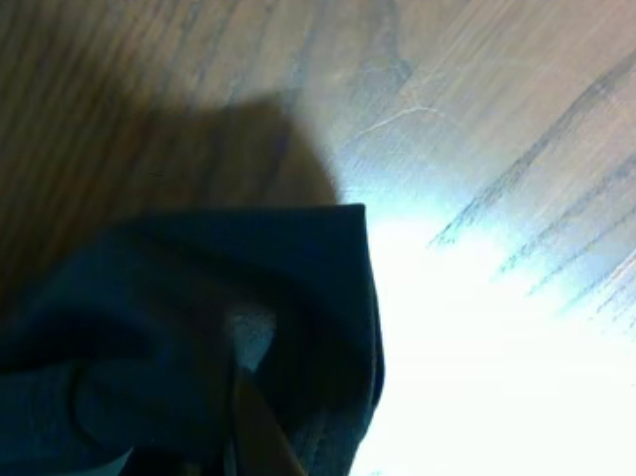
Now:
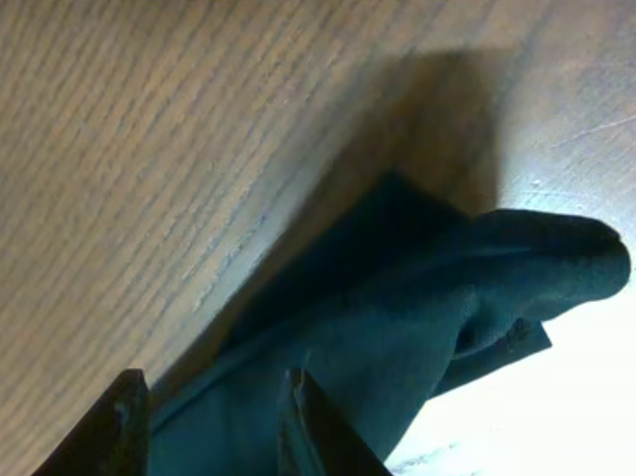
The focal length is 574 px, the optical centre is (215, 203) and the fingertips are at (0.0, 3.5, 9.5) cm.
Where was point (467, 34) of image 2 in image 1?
[249, 54]
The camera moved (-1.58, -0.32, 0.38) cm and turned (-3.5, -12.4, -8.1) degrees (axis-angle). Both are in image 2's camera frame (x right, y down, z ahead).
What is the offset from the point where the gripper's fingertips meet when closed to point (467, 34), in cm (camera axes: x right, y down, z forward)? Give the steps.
Same point in image 1: (249, 54)
Lens distortion: small
Corrected for the turn = (249, 54) rotated by (3.5, 12.4, 8.1) degrees = (404, 25)
Shift in x = 404 − 467 = -63 px
Pixels from centre = 404 − 215 = 189 px
Depth = (focal length × move right − pixels from centre × move ahead) / shift = (574 × (-1.58) − 189 × 0.38) / (-63) = (-906.92 − 71.82) / (-63) = -978.74 / (-63) = 15.5 cm
Right of the camera = (x − centre x) × depth / focal length = (467 − 215) × 15.5 / 574 = 6.8 cm
Down from the camera = (y − centre y) × depth / focal length = (34 − 203) × 15.5 / 574 = -4.6 cm
From the fingertips = (right, down, depth) − fingertips = (6.8, -4.6, 15.5) − (0.0, 3.5, 9.5) = (6.8, -8.1, 6.0) cm
Would the fingertips close on that exact spot? no
